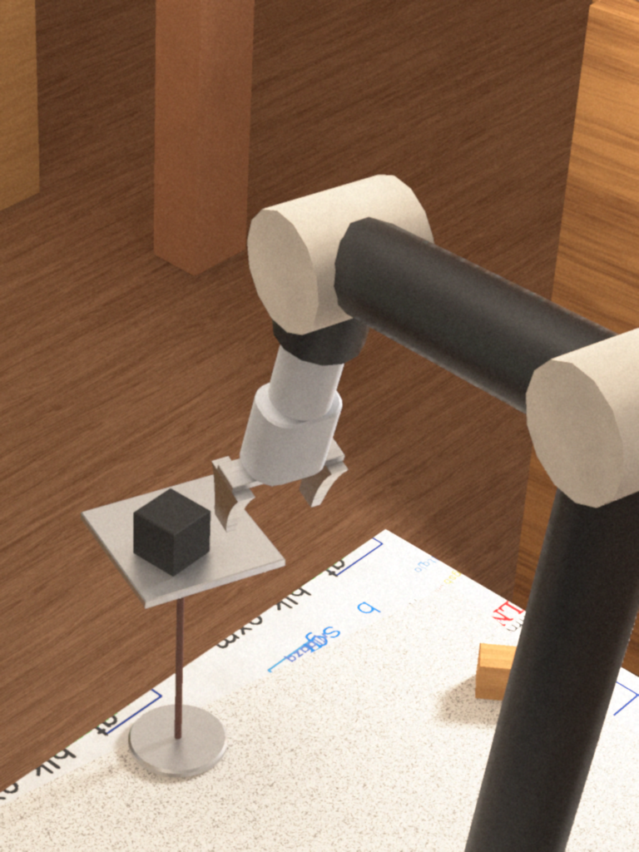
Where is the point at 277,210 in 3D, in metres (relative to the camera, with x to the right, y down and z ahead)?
(-0.026, -0.133, 1.422)

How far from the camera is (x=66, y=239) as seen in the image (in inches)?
147.44

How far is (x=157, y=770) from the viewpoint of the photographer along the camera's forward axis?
75.88 inches

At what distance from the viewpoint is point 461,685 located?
6.693 ft

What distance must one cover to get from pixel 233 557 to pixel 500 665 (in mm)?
317

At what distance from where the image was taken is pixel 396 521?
3.195 meters

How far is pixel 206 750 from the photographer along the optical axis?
194.7cm

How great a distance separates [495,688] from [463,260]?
0.735 metres

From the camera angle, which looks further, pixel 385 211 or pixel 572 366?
pixel 385 211

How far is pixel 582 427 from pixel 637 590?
136 millimetres

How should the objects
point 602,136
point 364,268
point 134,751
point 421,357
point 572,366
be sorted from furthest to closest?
point 421,357 → point 602,136 → point 134,751 → point 364,268 → point 572,366

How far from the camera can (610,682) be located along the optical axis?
1347 mm

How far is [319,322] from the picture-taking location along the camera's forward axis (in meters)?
1.427

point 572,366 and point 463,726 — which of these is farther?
point 463,726

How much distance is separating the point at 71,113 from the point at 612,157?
1.684m

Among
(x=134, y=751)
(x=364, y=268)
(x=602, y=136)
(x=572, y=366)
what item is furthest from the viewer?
(x=602, y=136)

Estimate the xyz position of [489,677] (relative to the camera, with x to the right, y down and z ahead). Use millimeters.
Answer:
(148, 219, 2010)

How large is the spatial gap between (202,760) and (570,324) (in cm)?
78.9

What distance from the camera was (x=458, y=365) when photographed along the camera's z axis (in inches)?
51.96

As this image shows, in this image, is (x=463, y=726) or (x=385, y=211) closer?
(x=385, y=211)

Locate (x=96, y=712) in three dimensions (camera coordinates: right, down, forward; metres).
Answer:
(-0.275, 0.355, 2.858)

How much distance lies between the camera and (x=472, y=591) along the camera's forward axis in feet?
7.042

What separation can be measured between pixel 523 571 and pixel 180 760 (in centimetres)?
113.1
